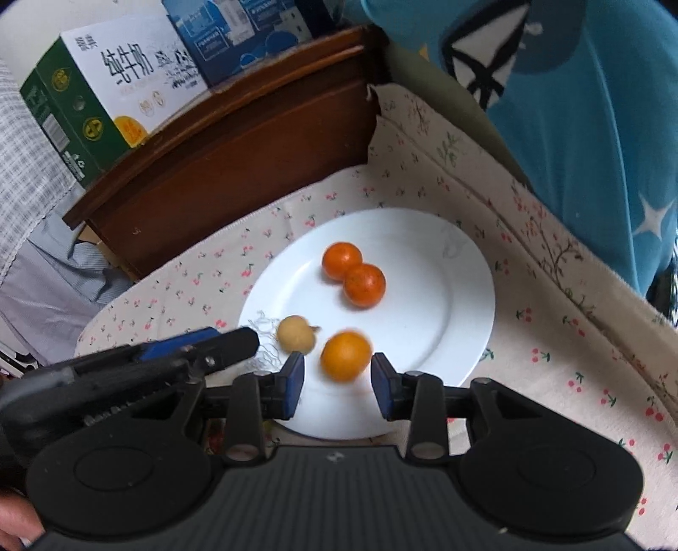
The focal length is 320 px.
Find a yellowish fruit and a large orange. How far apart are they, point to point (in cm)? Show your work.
Yellowish fruit: pixel (295, 335), depth ≈ 22.3 cm
Large orange: pixel (363, 282), depth ≈ 22.6 cm
Difference in the image plane ≈ 6.2 cm
Depth difference = 22.6 - 22.3 = 0.3 cm
Straight-line distance = √(difference in the image plane² + depth difference²) = √(6.2² + 0.3²) = 6.2 cm
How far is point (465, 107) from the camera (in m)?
0.170
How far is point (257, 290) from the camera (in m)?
0.287
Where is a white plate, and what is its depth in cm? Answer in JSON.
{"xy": [432, 322], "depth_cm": 20.9}
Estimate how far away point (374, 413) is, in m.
0.180
